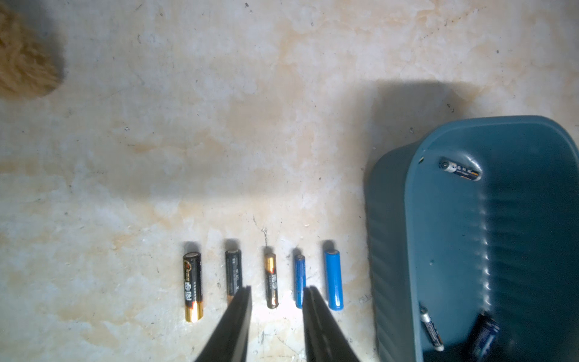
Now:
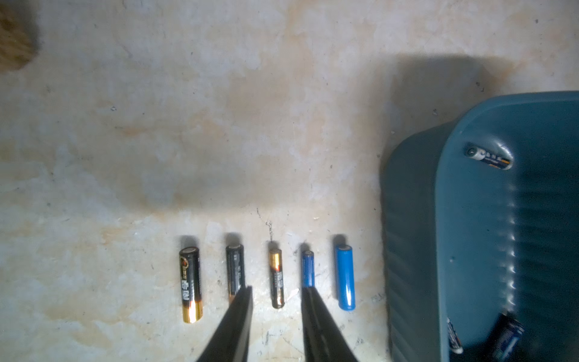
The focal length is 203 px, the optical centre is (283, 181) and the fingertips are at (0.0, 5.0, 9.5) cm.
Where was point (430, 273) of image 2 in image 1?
[405, 272]
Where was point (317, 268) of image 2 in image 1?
[309, 271]
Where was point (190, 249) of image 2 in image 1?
[192, 254]
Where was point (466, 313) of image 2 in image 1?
[446, 313]
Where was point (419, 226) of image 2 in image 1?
[395, 231]
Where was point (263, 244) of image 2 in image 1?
[259, 249]
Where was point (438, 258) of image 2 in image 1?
[409, 261]
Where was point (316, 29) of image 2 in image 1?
[305, 60]
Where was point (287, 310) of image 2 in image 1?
[281, 310]
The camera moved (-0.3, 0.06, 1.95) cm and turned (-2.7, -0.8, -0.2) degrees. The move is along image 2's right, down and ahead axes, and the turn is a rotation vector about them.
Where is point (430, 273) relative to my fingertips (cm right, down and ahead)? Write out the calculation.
Match in image 1: (405, 272)
Lens distortion: small
With the camera's turn undone = (405, 272) rotated by (2.7, 0.8, 0.2) degrees = (406, 262)
Parallax in x = 406 - 430 = -24 px
Pixels from centre = 406 - 283 = 123 px
Depth = (focal length * move right - pixels from centre * move ahead) / parallax = (203 * (-0.3) - 123 * 1.95) / (-24) = (-60.9 - 239.85) / (-24) = -300.75 / (-24) = 12.5 cm
Right of the camera: about 9.1 cm
Down from the camera: about 5.4 cm
Offset = (right, down, depth) - fingertips = (9.1, 5.4, 12.5) - (0.0, 5.0, 9.5) = (9.1, 0.4, 3.0) cm
Between the fingers? no
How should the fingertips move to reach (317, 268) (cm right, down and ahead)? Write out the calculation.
Match in image 1: (309, 271)
Lens distortion: small
With the camera's turn undone = (309, 271) rotated by (2.7, 0.8, 0.2) degrees = (311, 260)
Parallax in y = 260 - 268 = -8 px, too small to triangulate
Depth by eye: about 17.3 cm
Right of the camera: about 3.0 cm
Down from the camera: about 7.0 cm
Offset = (right, down, depth) - fingertips = (3.0, 7.0, 17.3) - (0.0, 5.0, 9.5) = (3.0, 2.0, 7.8) cm
Between the fingers? no
